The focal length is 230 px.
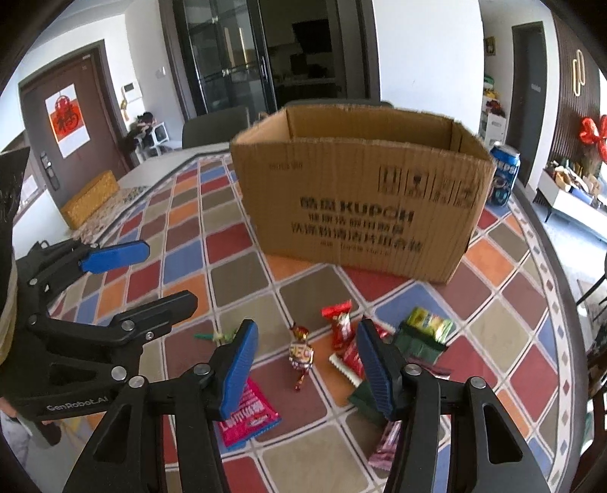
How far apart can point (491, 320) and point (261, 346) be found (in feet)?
0.799

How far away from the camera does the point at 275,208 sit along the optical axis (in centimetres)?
22.8

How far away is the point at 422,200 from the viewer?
6.48 inches

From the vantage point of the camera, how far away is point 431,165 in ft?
0.459

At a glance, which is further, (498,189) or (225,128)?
(225,128)

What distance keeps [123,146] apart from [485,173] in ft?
8.425

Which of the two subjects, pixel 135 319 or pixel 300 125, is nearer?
pixel 135 319

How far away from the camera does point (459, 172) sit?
0.439ft

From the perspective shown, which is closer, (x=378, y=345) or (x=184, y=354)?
(x=378, y=345)

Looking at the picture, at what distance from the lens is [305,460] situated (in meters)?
0.134

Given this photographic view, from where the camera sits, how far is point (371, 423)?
0.150 metres

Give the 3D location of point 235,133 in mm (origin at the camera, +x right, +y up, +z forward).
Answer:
(-281, 507, 798)

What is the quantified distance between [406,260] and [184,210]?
41.0cm

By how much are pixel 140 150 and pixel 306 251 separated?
2323mm

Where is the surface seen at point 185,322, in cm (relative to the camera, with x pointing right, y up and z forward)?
(-14.0, -7.1, 23.7)

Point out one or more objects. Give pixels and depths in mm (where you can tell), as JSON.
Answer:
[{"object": "open cardboard box", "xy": [360, 197], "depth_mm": 185}, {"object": "yellow cushion", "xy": [90, 197]}, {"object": "small gold-and-red wrapped candy", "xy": [301, 354], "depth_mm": 185}, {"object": "blue drink can", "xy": [502, 175]}]

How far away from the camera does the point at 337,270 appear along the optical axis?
26.4 centimetres

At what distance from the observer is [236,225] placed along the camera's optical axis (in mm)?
351
